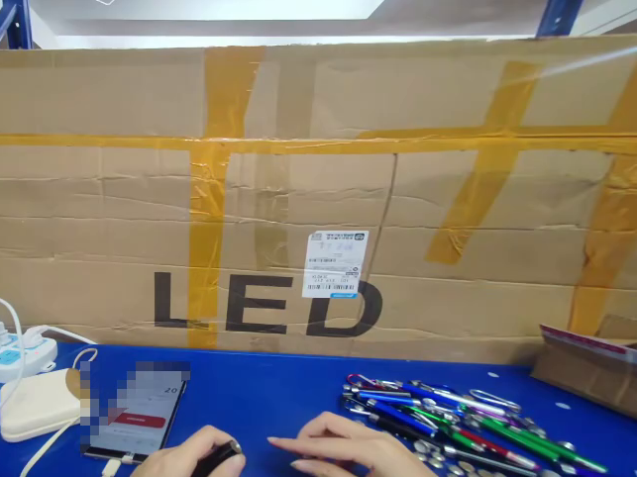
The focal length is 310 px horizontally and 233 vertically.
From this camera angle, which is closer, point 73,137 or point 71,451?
point 71,451

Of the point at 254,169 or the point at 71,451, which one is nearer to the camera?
the point at 71,451

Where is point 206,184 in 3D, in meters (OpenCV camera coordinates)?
(-0.139, -0.094, 0.394)

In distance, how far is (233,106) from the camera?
1.328 ft

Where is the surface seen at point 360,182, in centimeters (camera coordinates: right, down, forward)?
(4.5, -9.1, 45.2)

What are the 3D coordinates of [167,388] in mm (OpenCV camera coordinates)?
(-166, 235, 317)

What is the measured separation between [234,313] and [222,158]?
0.291 m

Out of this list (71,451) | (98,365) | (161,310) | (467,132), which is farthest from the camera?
(467,132)

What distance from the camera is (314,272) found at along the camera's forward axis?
0.470 m

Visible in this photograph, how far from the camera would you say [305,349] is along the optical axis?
19.55 inches

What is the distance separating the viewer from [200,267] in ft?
1.383

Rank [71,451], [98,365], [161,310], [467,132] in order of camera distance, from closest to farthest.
[71,451]
[98,365]
[161,310]
[467,132]

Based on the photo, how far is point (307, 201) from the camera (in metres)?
0.436

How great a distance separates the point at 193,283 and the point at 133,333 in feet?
0.491

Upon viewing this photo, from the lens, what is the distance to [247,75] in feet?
1.314

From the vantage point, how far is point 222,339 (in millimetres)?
456

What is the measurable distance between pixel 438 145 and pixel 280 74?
0.221 meters

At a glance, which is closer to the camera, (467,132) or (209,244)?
(209,244)

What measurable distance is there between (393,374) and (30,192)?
595 millimetres

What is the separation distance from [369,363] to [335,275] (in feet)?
0.597

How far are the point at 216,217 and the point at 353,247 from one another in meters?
0.193

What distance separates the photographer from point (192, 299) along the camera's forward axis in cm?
42.8

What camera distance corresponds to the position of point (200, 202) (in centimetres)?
39.6
